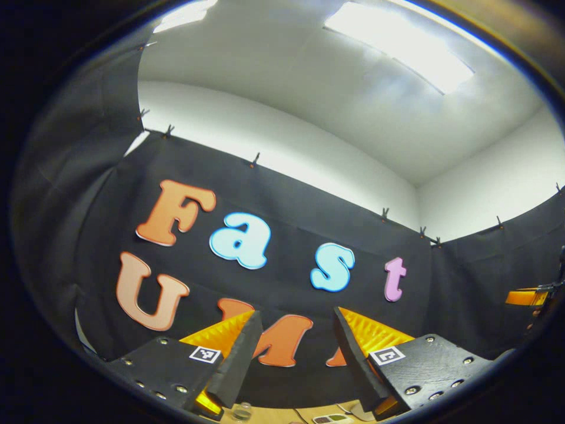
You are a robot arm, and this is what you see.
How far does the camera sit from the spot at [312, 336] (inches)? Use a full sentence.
The camera sees the spot at [312, 336] at a depth of 19.8 inches.

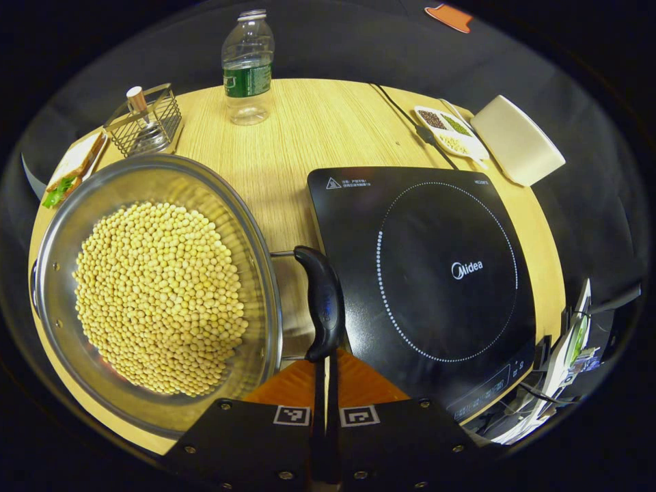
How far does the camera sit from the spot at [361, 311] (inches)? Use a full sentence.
The camera sees the spot at [361, 311] at a depth of 5.2 inches.

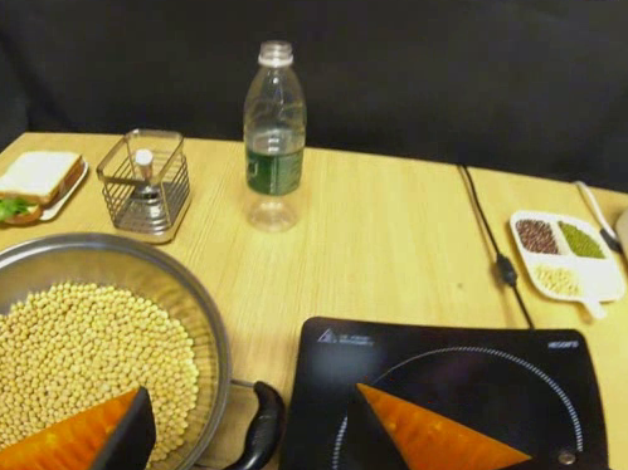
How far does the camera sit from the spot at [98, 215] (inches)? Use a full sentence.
The camera sees the spot at [98, 215] at a depth of 18.5 inches.

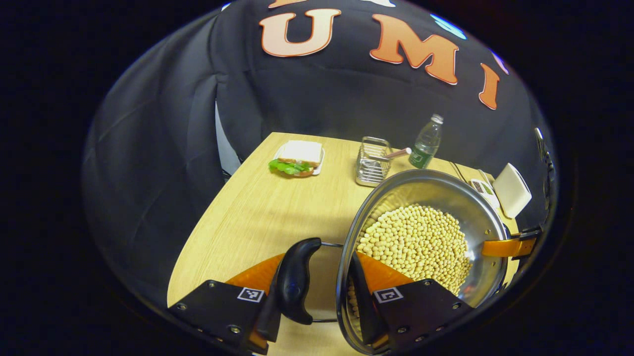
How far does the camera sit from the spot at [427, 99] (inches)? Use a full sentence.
The camera sees the spot at [427, 99] at a depth of 14.1 inches.

